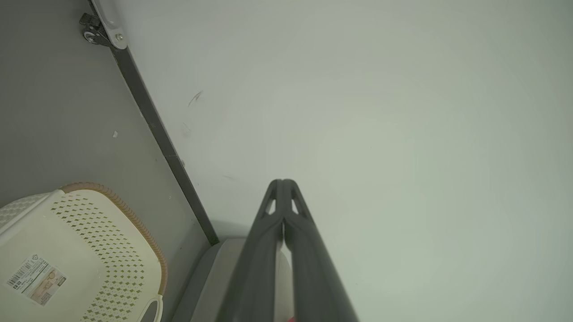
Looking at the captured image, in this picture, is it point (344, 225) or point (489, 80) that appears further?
point (344, 225)

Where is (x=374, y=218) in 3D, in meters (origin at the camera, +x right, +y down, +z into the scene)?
(0.295, 0.204, 0.731)

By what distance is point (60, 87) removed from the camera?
401 millimetres

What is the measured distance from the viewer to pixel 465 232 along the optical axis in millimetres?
725

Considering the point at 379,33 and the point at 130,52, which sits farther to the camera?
the point at 130,52

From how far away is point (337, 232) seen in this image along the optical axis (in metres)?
0.787

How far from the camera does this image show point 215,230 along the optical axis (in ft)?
2.777

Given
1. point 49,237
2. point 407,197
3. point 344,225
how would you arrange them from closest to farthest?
1. point 49,237
2. point 407,197
3. point 344,225

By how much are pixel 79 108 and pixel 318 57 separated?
1.709 feet

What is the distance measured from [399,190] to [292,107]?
0.413 m

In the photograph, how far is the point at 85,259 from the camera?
418mm

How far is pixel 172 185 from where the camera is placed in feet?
2.293

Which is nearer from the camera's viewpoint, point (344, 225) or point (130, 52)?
point (130, 52)

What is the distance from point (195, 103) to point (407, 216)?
733mm

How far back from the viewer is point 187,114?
0.596 meters

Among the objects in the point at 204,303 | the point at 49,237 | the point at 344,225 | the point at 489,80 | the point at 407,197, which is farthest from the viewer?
the point at 344,225

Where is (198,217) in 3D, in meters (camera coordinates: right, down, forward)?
(-0.332, 0.227, 0.818)

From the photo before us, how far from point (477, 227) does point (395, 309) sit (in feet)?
2.076

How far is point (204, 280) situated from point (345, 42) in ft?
2.466

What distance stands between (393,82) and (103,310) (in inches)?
30.23

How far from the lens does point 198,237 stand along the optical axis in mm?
813

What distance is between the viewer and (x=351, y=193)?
68.6cm

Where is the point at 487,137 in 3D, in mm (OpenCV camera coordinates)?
(511, -50, 537)
